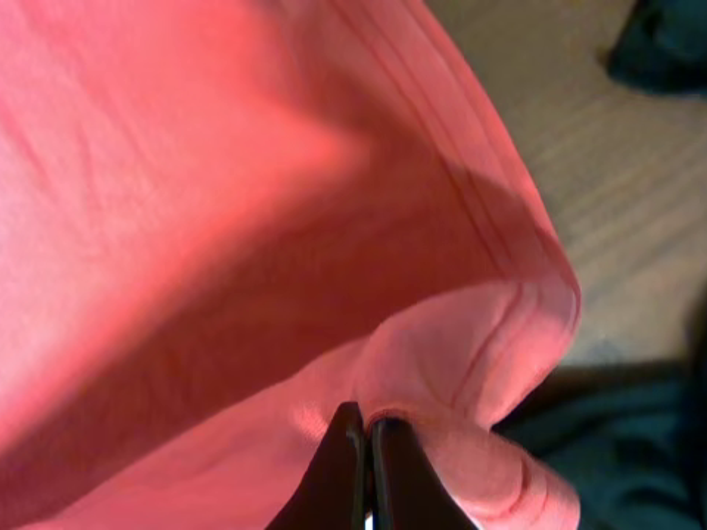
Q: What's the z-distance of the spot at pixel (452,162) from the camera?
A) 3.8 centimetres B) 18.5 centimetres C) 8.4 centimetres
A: B
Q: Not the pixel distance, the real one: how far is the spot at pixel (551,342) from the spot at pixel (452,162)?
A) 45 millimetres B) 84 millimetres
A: B
